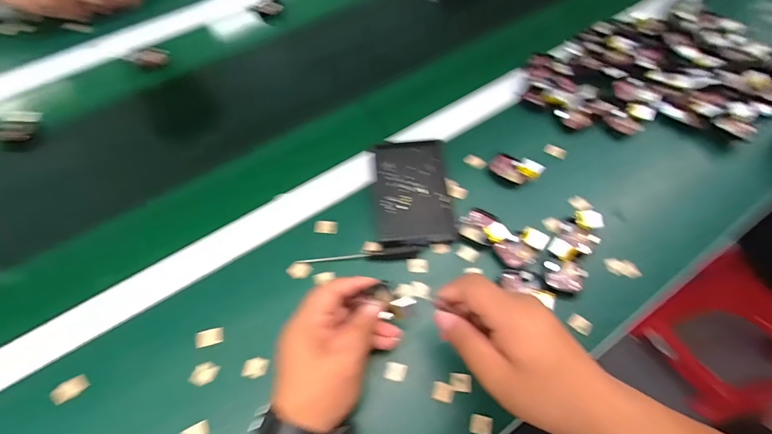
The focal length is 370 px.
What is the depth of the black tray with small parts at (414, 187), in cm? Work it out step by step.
Edge pixels: (414, 141), (414, 244)
True span parallel to the image plane ≈ 12.3 cm
Span in pixels = 244 - 141 = 103 px
Distance = focal length * true span / span in pixels = 370 * 12.3 / 103 = 44.2 cm
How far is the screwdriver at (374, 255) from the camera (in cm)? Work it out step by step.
Edge pixels: (296, 261), (422, 251)
True span parallel to the image plane ≈ 14.0 cm
Span in pixels = sqrt((422 - 296)^2 + (261 - 251)^2) = 126 px
Distance = focal length * true span / span in pixels = 370 * 14.0 / 126 = 41.1 cm
